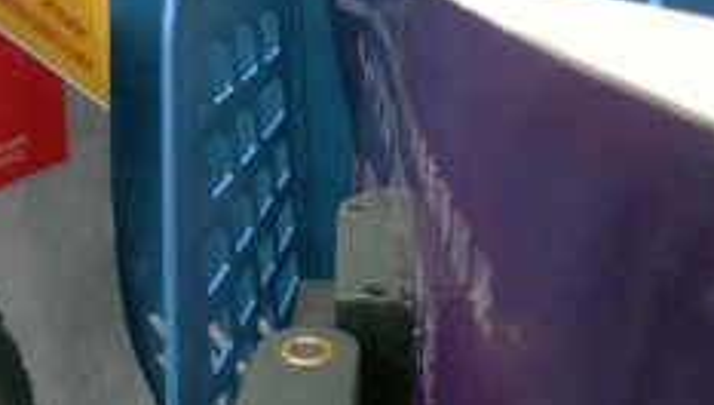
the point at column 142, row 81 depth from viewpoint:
21.0cm.
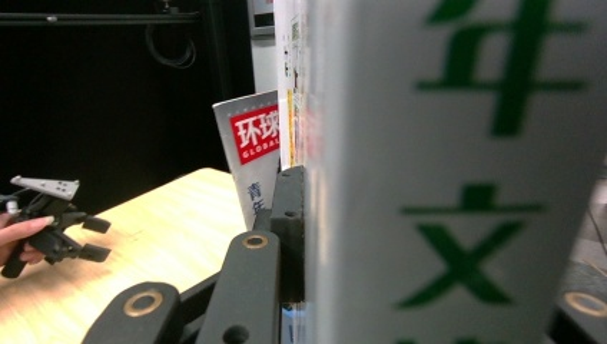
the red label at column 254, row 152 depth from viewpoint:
32.9cm.
